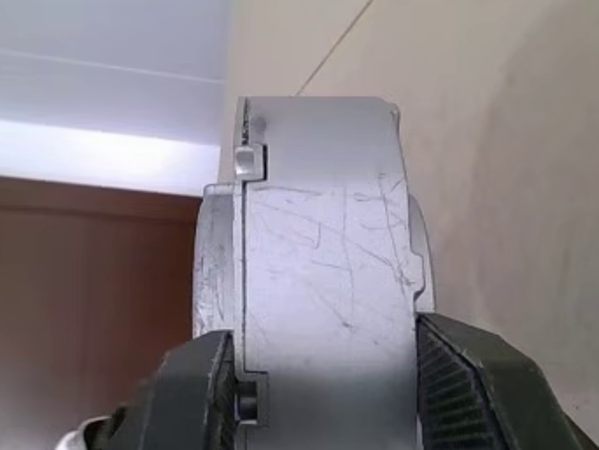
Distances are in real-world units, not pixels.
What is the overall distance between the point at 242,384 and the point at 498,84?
0.17m

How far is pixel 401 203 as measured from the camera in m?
0.10

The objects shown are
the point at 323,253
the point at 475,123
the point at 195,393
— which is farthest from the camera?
the point at 475,123

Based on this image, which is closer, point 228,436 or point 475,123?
point 228,436

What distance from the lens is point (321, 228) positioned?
0.331ft

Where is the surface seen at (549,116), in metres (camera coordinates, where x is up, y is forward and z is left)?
(0.030, 0.199, -0.070)

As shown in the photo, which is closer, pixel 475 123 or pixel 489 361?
pixel 489 361

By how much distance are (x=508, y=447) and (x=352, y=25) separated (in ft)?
1.11

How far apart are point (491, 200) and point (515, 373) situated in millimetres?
154

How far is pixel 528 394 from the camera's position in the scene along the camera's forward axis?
0.237 ft

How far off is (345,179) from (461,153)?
0.488 feet

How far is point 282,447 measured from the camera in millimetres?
94

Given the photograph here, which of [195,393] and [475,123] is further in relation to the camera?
[475,123]

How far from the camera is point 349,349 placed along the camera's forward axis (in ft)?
0.31

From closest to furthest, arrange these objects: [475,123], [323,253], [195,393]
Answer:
[195,393] → [323,253] → [475,123]

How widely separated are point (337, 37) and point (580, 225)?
0.825ft

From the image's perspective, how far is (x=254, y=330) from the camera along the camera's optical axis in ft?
0.31

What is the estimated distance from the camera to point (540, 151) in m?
0.20

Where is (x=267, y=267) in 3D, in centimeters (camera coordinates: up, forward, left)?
(-0.6, 9.7, 0.5)

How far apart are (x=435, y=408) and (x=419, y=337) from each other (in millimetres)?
11

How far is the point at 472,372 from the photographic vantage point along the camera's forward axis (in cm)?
7.6

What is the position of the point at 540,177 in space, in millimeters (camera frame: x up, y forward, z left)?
(13, 200, -68)

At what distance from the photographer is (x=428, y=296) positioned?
0.10 meters
